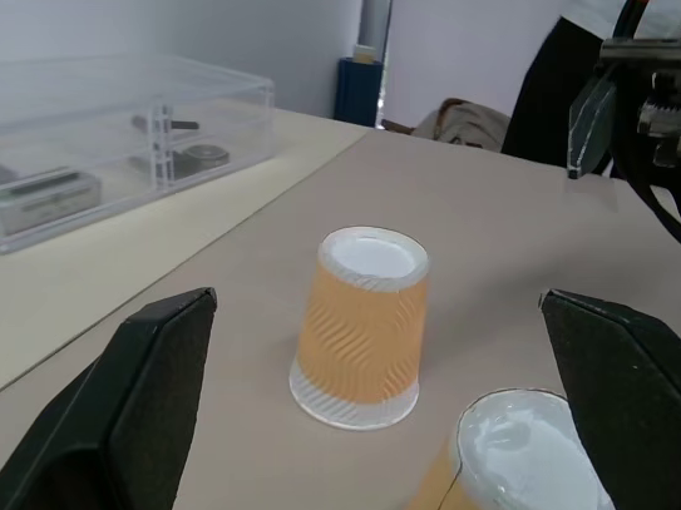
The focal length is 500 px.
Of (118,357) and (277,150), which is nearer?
(118,357)

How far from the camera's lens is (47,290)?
1.059 ft

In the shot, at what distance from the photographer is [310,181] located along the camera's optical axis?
1.766ft

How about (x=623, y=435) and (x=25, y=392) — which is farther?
(x=25, y=392)

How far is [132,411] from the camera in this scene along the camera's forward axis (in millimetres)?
62

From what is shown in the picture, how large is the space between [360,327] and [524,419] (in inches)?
3.55

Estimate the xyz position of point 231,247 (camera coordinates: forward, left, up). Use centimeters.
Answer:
(39.6, 8.7, 0.6)

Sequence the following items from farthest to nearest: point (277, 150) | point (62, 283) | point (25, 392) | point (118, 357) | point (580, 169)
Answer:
point (277, 150)
point (62, 283)
point (25, 392)
point (580, 169)
point (118, 357)

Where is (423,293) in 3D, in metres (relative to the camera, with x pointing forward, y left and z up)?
(0.233, -0.039, -0.018)

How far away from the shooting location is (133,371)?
65 mm

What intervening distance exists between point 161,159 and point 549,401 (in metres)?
0.406

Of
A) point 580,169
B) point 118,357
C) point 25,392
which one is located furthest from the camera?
point 25,392

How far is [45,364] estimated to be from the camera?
0.264 metres

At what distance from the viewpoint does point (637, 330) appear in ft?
0.247

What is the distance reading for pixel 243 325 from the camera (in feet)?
1.014

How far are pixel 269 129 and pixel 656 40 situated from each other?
0.447 m

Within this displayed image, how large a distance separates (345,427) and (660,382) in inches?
7.69

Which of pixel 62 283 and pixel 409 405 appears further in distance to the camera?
pixel 62 283

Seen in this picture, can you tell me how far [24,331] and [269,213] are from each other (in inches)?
8.94

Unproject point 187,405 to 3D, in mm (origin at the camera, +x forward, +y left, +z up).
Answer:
(80, 25, -25)

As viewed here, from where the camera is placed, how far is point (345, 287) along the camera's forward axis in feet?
0.721

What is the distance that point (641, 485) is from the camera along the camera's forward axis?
71 mm
